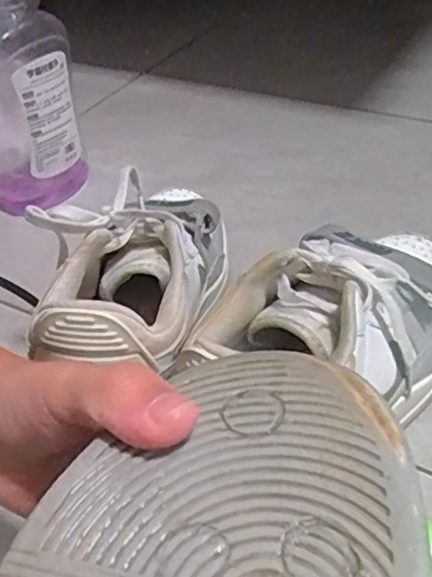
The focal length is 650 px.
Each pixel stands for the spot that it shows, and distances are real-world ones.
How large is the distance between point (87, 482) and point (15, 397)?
0.05 metres

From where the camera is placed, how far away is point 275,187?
580 millimetres

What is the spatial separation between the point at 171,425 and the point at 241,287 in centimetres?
17.7

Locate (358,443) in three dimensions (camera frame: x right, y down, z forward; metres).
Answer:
(0.034, 0.037, 0.158)

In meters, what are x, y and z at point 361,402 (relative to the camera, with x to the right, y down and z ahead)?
(0.037, 0.029, 0.170)

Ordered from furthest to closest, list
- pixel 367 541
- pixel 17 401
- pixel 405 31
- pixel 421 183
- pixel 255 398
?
1. pixel 405 31
2. pixel 421 183
3. pixel 17 401
4. pixel 255 398
5. pixel 367 541

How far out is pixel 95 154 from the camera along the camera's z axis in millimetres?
642

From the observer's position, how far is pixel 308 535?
0.472 feet

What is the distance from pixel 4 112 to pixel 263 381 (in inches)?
17.90

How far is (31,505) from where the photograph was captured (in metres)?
0.22

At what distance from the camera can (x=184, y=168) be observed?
0.60 meters

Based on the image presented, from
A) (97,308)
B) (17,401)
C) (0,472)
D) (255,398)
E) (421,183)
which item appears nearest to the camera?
(255,398)

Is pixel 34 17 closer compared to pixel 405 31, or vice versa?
pixel 34 17

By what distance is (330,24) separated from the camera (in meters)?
0.84

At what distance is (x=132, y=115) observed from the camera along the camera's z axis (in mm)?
705

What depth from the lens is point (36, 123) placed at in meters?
0.52

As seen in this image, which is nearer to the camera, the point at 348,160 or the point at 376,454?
the point at 376,454

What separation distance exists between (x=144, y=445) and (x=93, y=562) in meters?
0.03

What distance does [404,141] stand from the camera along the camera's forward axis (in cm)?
64.1

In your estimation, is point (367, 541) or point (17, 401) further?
point (17, 401)

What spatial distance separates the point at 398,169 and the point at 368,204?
2.79 inches

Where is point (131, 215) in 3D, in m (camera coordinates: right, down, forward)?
(-0.049, -0.042, 0.373)

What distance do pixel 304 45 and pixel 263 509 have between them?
2.701 ft
